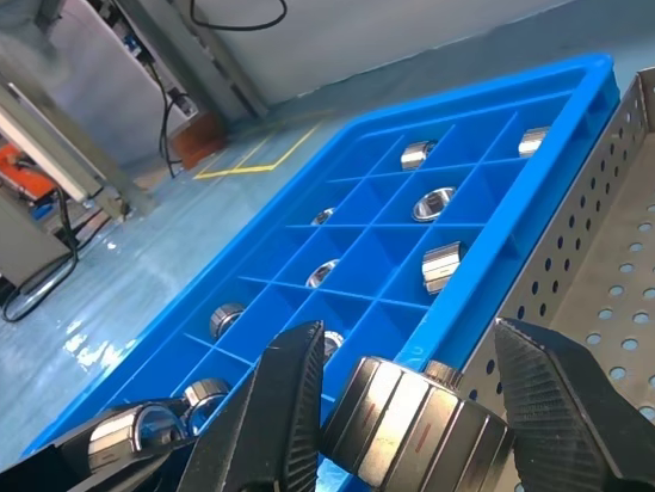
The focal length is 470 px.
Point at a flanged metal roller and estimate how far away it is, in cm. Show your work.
Position in the image: (428, 448)
Edge pixels: (338, 403), (500, 471)
Size in the image = √((500 - 338)² + (471 - 403)²) = 176 px
Physical size ≈ 3.4 cm
Distance from the camera = focal length · physical size / size in the image = 470 · 3.4 / 176 = 9.1 cm
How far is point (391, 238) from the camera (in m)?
0.299
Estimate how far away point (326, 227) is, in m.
0.337
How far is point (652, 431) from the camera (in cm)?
6.6
